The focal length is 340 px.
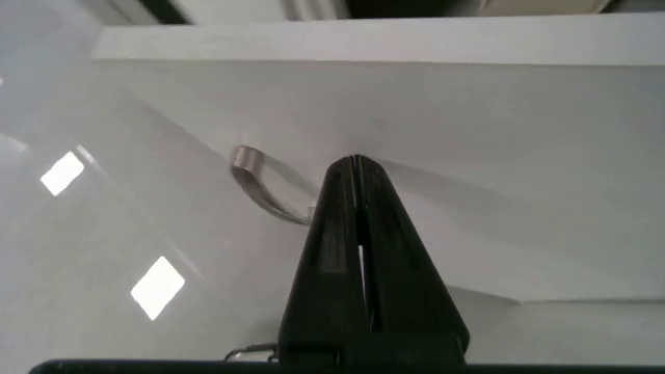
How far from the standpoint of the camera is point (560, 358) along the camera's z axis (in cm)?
64.5

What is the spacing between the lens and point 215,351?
3.000 feet

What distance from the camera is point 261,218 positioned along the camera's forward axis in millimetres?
974

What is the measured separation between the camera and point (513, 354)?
678 mm

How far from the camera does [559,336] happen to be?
0.67 meters

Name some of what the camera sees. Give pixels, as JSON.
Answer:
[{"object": "metal handle", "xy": [260, 187]}, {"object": "open door", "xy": [499, 145]}]
